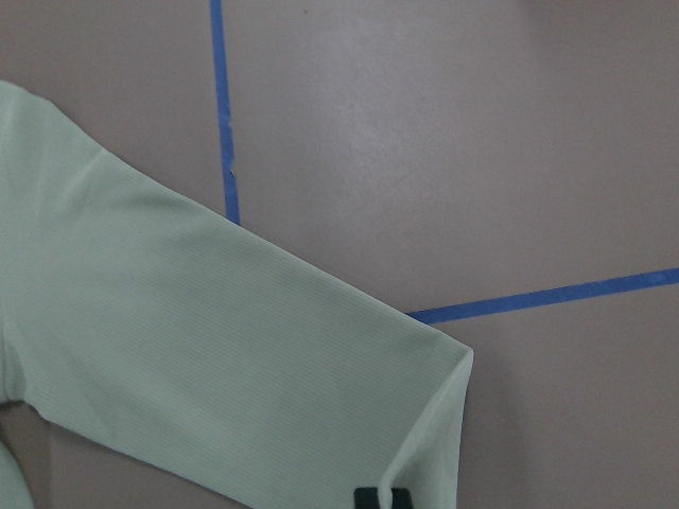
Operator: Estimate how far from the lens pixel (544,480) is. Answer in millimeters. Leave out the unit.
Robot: 295
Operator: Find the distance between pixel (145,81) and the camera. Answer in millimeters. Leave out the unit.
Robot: 391
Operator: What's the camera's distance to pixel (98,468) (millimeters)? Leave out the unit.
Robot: 322
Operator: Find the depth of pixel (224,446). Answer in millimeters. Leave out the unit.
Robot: 315
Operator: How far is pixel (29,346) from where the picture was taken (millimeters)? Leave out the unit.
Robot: 340
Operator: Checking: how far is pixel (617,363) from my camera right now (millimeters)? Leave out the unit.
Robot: 307
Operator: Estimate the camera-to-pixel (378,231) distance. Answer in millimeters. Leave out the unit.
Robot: 346
